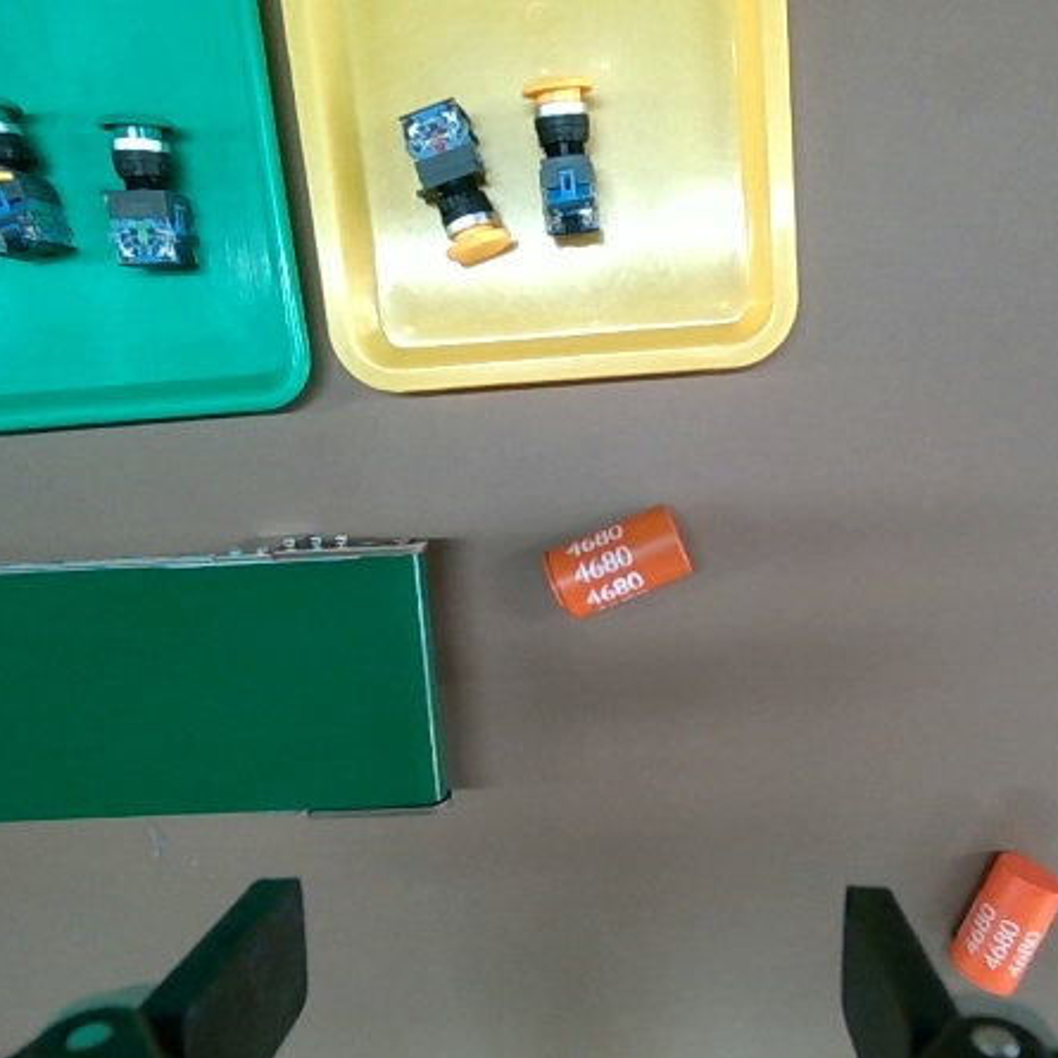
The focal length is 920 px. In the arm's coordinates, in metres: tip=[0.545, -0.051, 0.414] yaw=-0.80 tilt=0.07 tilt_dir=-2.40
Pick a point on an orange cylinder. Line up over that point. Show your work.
Orange cylinder: at (633, 557)
Spot straight below the gripper: (619, 553)
Gap right in the picture ≈ 0.009 m
Gap up in the picture ≈ -0.003 m
Picture right, in the arm's axes = (cos(yaw), sin(yaw)) = (cos(-0.80), sin(-0.80)) = (0.697, -0.717)
Picture up, in the arm's axes = (-sin(yaw), cos(yaw)) = (0.717, 0.697)
Move = gap right × picture right + gap up × picture up = 0.009 × (0.697, -0.717) + (-0.003) × (0.717, 0.697) = (0.004, -0.009) m
Target = tip + move = (0.545, -0.051) + (0.004, -0.009) = (0.549, -0.060) m
Length of the move = √(0.004² + (-0.009)²) = 0.010 m
Lined up before the move (within 0.02 m)? 0.010 < 0.02, so yes
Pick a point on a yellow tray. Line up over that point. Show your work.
Yellow tray: at (688, 286)
Spot straight below the gripper: (619, 553)
Gap right in the picture ≈ 0.042 m
Gap up in the picture ≈ 0.153 m
Picture right, in the arm's axes = (cos(yaw), sin(yaw)) = (cos(-0.80), sin(-0.80)) = (0.697, -0.717)
Picture up, in the arm's axes = (-sin(yaw), cos(yaw)) = (0.717, 0.697)
Move = gap right × picture right + gap up × picture up = 0.042 × (0.697, -0.717) + 0.153 × (0.717, 0.697) = (0.139, 0.077) m
Target = tip + move = (0.545, -0.051) + (0.139, 0.077) = (0.684, 0.026) m
Length of the move = √(0.139² + 0.077²) = 0.159 m
Lined up before the move (within 0.02 m)? 0.159 ≥ 0.02, so no
